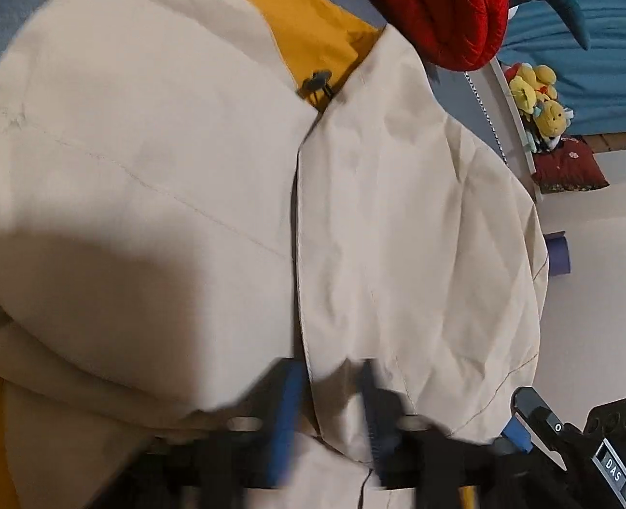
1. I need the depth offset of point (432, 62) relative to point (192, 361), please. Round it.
32 centimeters.
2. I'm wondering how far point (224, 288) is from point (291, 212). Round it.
5 centimeters.
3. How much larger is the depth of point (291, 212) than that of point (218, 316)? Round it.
3 centimeters.
